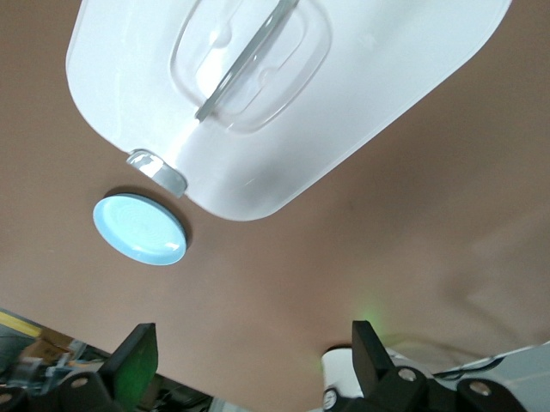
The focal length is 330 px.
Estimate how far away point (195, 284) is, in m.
0.756
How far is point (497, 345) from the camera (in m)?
0.700
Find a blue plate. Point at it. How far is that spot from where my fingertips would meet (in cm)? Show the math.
Where the fingertips would meet: pixel (255, 328), depth ≈ 16.4 cm
Blue plate: pixel (138, 227), depth ≈ 65.1 cm
Ahead = object depth - fingertip depth = 65.1 - 16.4 = 48.7 cm
Right of the fingertips ≈ -26.0 cm
Down from the fingertips ≈ -2.1 cm
Distance = √(ahead² + right² + down²) = √(48.7² + (-26.0)² + (-2.1)²) = 55.2 cm
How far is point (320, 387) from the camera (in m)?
1.005
